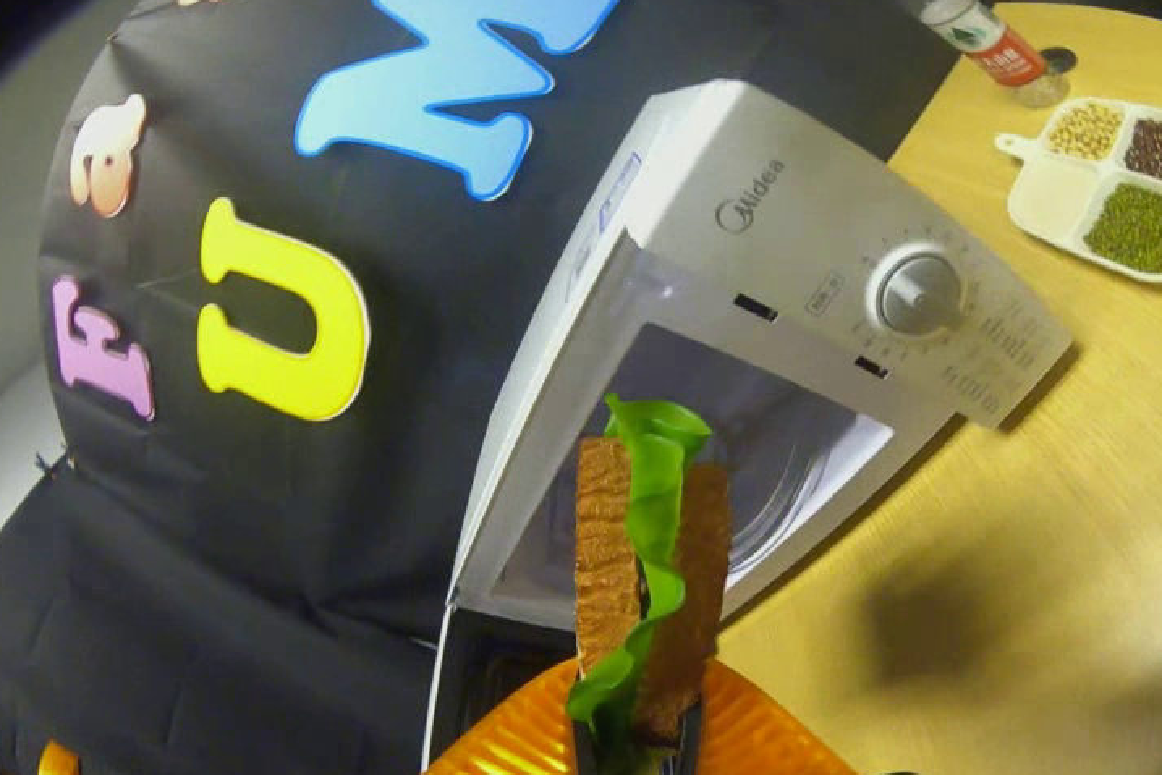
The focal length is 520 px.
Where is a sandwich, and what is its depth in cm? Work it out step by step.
Location: (648, 491)
Edges: (574, 590), (722, 596)
Span in pixels = sqrt((722 - 574)**2 + (596 - 590)**2) = 148 px
True span ~ 3.5 cm
Depth = focal length * true span / span in pixels = 520 * 3.5 / 148 = 12.3 cm
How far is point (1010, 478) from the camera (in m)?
0.240
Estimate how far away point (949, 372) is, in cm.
21.4
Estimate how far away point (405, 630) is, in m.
0.828
